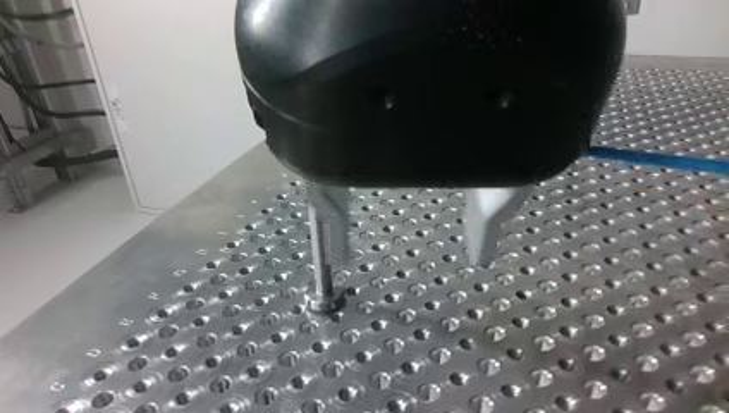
**From this vantage point, how far off is the spot at pixel [76, 109]? (in millimetres)**
1867 mm

**does the camera sit more than 200 mm from the spot at pixel [489, 319]
Answer yes or no.**
yes

**hey which is further back, the spot at pixel [100, 243] or the spot at pixel [232, 317]**
the spot at pixel [100, 243]

